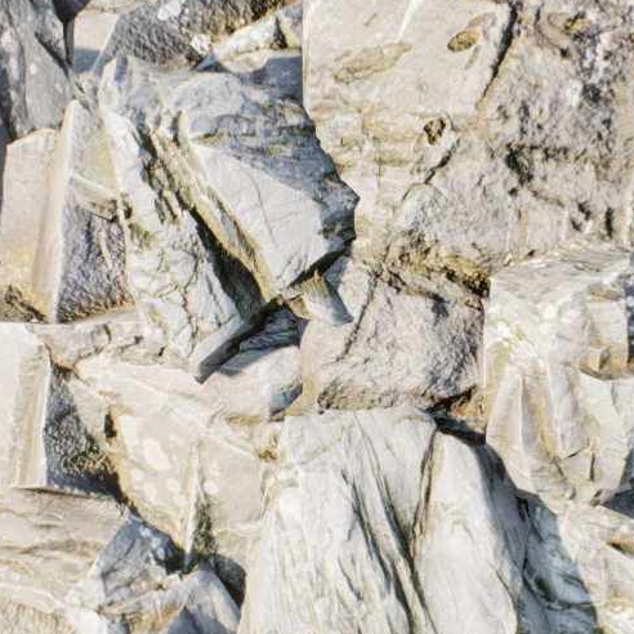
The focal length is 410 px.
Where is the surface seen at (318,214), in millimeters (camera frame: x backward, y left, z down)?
(-7584, -19, -1846)

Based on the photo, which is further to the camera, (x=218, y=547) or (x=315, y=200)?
(x=218, y=547)

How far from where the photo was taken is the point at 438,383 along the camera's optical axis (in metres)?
7.73

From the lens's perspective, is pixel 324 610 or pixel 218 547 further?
pixel 218 547

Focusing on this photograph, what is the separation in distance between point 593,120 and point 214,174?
645 centimetres

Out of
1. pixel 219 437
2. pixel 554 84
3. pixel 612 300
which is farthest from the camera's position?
pixel 219 437

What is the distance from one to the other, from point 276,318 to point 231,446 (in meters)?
2.96

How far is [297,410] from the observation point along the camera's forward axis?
8376 mm

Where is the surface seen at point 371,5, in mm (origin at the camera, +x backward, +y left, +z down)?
(-8079, -1012, -5849)

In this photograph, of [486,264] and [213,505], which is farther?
[213,505]

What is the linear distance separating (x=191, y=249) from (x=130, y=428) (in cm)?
444

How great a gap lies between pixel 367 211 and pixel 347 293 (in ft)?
5.06

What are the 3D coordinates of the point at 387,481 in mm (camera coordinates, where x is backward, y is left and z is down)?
(-7660, -1302, 3091)

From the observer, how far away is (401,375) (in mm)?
7770

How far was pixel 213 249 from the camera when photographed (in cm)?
787

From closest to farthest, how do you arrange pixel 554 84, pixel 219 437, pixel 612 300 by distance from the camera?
pixel 612 300
pixel 554 84
pixel 219 437

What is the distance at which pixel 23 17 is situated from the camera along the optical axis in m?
9.29

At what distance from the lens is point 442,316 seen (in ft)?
25.2

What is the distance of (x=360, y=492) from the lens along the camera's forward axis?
7.54 m

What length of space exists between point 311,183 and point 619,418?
20.3 ft

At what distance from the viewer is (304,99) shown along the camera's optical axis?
28.5 ft

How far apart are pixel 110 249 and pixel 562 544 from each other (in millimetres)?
10841

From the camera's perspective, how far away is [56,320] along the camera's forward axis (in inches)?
366
